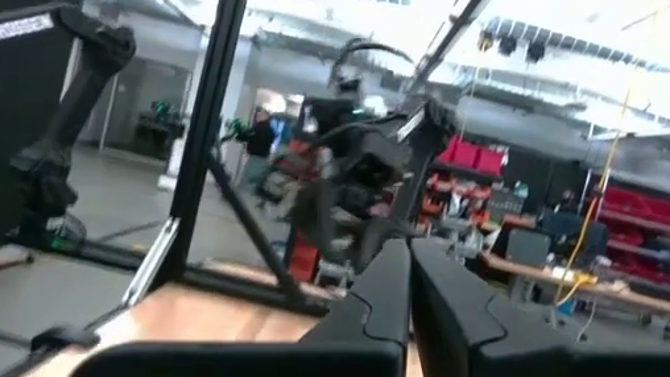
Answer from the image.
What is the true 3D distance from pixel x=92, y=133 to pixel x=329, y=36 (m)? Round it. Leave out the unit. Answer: 2.95
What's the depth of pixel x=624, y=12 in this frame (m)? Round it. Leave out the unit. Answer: 3.43
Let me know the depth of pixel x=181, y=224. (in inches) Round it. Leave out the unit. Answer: 28
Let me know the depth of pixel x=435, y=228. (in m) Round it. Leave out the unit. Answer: 2.22
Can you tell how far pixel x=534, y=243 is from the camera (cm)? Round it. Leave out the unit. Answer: 224
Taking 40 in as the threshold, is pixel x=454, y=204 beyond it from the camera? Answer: Yep
